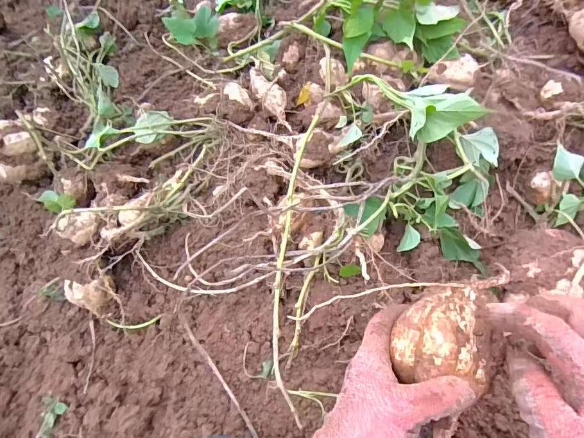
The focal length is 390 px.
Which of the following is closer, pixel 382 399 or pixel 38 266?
pixel 382 399

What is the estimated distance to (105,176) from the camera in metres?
0.64

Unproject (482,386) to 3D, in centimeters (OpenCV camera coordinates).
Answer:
(14.7, 12.9, 29.8)

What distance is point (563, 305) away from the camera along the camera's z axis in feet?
0.85

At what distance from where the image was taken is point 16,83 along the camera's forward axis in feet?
2.92

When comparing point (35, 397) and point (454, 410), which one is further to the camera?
point (35, 397)

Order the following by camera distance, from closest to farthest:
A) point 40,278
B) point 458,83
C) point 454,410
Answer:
point 454,410
point 458,83
point 40,278

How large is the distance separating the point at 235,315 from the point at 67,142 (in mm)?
455

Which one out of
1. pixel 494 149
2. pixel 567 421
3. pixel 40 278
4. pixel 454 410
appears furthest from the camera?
pixel 40 278

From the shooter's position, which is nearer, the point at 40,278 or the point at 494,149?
the point at 494,149

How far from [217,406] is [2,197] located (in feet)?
2.06

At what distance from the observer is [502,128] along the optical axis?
1.629 ft

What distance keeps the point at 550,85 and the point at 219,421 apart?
2.107 feet

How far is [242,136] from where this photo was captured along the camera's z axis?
0.65m

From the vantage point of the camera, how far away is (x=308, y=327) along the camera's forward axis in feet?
1.67

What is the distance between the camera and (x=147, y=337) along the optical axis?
1.867ft

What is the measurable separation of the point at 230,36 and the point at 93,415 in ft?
2.33

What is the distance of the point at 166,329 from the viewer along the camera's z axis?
21.92 inches

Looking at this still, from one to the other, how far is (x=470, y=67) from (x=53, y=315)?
0.76 meters

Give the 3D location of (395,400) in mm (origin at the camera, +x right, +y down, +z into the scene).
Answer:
(73, 128, 272)

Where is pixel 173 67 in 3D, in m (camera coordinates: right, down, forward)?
(-0.246, -0.313, 0.801)

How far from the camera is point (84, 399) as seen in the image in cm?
56.9

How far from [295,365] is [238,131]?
0.38m
